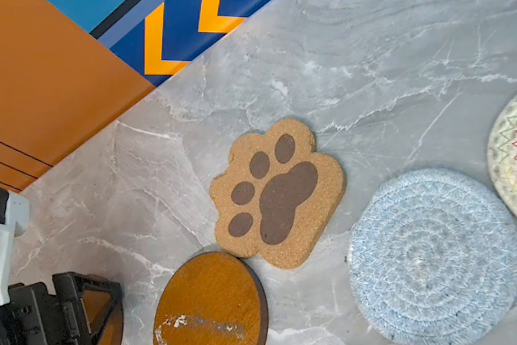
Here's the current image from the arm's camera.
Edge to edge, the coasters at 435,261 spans 104 millimeters.
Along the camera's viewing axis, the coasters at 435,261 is 266 millimeters out.
